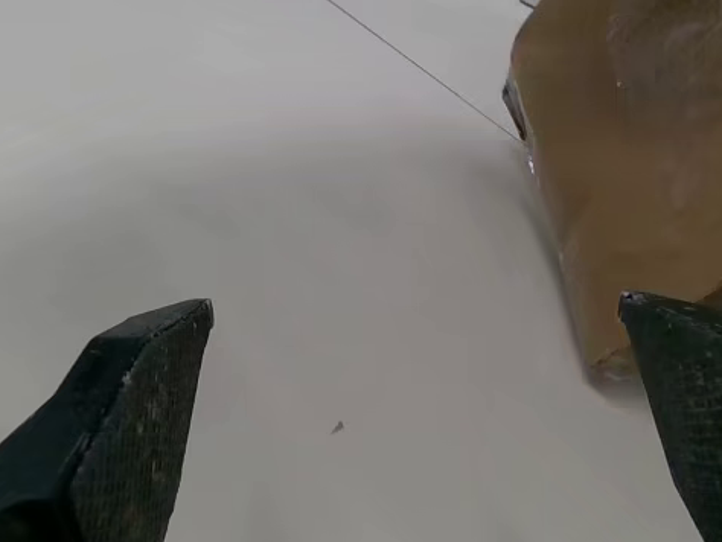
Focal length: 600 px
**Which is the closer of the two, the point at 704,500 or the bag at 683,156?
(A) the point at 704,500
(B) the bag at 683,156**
A

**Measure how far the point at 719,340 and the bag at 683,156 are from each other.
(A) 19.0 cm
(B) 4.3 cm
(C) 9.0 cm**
A

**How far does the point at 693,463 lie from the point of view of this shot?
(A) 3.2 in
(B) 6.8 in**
A

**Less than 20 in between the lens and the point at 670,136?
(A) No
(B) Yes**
B

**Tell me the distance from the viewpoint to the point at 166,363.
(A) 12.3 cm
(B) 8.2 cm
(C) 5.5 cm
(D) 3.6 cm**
B

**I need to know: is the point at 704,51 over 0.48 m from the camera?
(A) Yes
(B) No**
B

